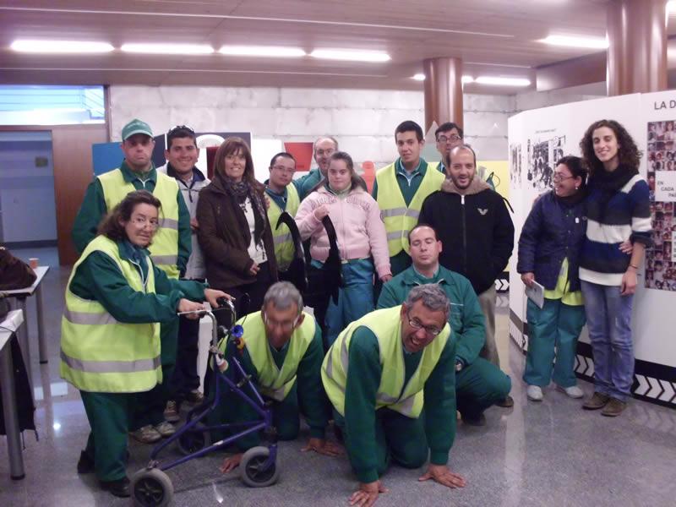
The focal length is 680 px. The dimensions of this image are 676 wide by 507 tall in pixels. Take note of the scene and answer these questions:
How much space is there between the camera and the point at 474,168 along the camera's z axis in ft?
12.3

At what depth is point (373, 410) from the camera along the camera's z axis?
8.92 ft

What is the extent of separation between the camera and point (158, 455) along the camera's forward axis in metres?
3.25

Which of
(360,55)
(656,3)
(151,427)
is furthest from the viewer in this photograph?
(360,55)

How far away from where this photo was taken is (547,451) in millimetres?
3246

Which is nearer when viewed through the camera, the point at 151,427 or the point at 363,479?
the point at 363,479

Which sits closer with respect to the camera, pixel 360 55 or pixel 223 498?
pixel 223 498

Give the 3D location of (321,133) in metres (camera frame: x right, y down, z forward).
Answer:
(-0.29, -2.11, 11.90)

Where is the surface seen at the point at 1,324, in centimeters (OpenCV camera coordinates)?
(-141, 30, 285)

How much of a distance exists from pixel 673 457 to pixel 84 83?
9.59 m

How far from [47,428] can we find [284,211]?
5.79 feet

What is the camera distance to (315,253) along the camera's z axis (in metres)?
3.88

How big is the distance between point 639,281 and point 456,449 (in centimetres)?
151

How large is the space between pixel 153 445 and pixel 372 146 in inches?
369

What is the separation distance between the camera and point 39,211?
13.9 meters

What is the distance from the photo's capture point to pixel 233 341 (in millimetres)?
2936

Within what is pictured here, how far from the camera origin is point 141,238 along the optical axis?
9.23 feet

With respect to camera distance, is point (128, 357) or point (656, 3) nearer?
point (128, 357)

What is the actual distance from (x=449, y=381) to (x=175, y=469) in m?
1.34

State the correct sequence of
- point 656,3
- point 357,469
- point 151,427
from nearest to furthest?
point 357,469 → point 151,427 → point 656,3

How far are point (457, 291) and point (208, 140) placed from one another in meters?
5.60

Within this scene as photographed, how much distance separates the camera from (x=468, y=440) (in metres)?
3.40

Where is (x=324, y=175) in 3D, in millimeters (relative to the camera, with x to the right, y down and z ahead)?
(-83, -497, 4324)
